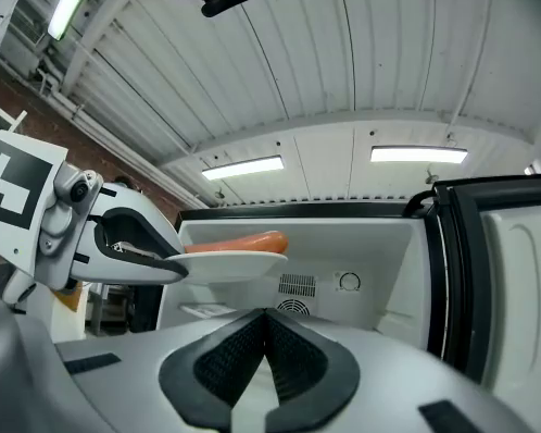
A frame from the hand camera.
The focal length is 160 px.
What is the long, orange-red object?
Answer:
A sausage or hot dog
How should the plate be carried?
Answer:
Keep it level so nothing rolls off
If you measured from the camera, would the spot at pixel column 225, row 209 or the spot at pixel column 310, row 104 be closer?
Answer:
the spot at pixel column 225, row 209
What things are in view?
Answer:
Grippers, plate, sausage, open fridge, ceiling lights
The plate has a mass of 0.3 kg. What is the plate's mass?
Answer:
0.3 kg
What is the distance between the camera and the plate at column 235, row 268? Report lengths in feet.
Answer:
~0.5 ft
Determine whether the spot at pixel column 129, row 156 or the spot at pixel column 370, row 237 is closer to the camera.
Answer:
the spot at pixel column 370, row 237
